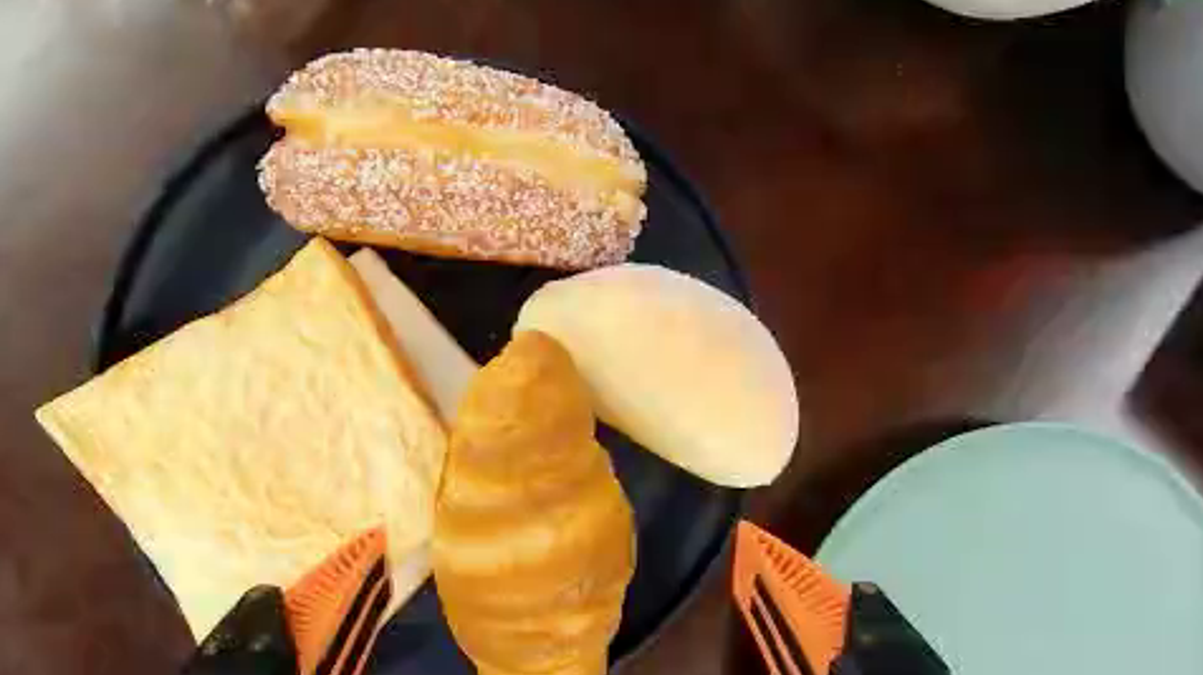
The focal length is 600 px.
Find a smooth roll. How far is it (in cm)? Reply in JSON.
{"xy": [678, 367], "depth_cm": 20.6}
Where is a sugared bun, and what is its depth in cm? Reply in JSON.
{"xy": [365, 193], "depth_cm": 19.5}
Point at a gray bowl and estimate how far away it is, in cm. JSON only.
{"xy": [1184, 117], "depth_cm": 25.9}
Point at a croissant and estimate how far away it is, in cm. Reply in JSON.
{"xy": [534, 547], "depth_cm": 18.1}
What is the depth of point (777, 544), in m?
0.168
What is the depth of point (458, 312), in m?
0.251
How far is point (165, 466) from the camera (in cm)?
19.9
